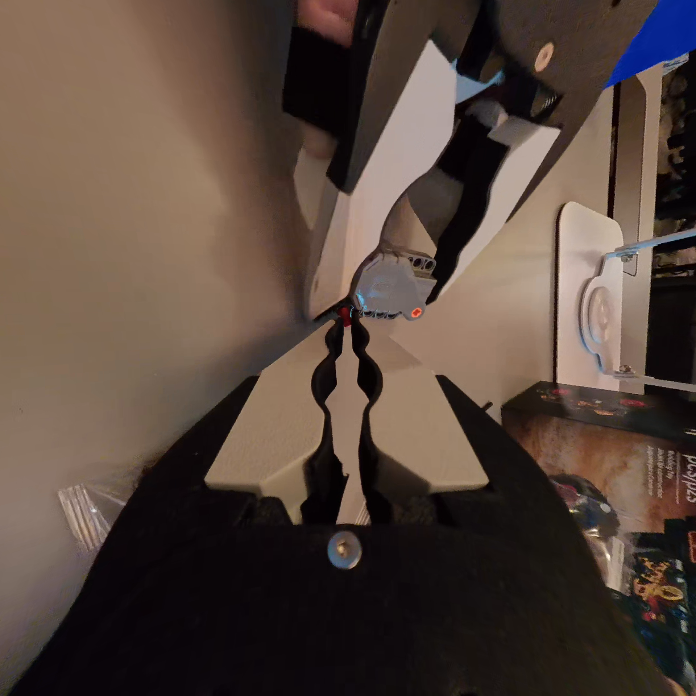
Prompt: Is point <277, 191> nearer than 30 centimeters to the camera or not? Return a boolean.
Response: true

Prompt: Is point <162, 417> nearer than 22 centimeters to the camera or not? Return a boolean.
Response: true

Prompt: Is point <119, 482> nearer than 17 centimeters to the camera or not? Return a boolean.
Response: true

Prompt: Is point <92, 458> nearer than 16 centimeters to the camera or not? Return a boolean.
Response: true

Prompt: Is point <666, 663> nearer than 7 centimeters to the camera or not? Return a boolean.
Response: false

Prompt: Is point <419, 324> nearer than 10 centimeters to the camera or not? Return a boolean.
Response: false

